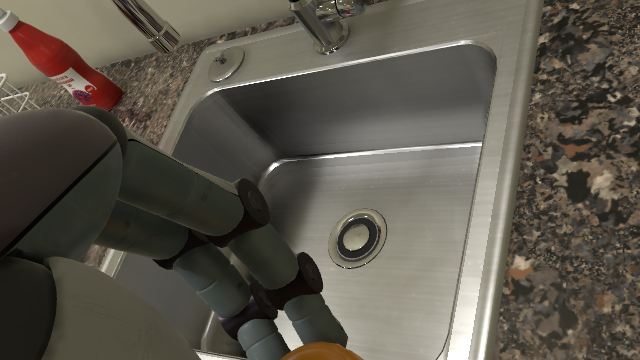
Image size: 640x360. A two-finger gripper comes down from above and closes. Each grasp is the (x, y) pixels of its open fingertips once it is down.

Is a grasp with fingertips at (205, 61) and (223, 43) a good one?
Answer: No

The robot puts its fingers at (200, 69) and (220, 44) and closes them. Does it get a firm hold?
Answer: No

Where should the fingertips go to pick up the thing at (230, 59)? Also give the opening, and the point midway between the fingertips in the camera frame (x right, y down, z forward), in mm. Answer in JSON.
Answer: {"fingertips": [[211, 74], [232, 48]], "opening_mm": 50, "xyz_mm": [-146, -176, 880]}

